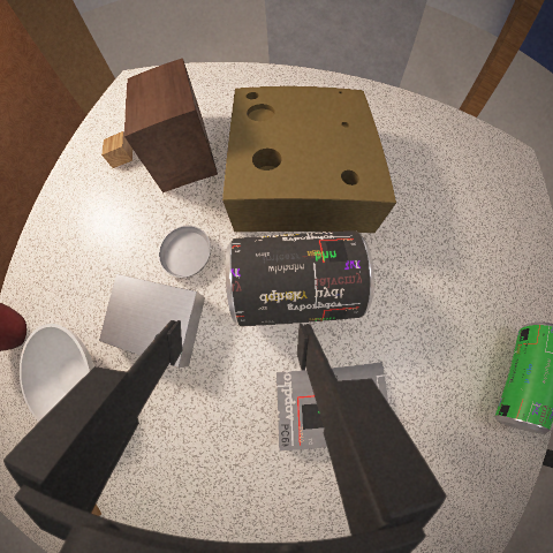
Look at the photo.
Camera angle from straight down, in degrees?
16
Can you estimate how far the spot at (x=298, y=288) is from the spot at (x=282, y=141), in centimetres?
14.2
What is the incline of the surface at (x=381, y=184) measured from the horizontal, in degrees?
0
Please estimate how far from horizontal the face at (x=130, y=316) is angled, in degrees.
0
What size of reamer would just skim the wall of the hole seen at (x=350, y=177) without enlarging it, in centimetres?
1.7
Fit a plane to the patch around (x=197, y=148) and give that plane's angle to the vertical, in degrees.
0
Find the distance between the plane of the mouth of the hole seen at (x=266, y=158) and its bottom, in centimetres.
2.7
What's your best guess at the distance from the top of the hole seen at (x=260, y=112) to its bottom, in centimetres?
0.8
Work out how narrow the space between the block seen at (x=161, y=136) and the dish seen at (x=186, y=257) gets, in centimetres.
6.0
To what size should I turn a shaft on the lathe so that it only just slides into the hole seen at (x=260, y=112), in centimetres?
2.9
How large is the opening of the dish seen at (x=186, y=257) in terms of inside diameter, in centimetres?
5.4
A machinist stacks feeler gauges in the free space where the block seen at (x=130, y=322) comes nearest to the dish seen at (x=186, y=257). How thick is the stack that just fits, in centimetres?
1.2
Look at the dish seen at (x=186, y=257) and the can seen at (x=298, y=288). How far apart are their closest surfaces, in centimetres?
2.9
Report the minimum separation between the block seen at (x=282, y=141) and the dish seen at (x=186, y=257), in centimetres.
2.6
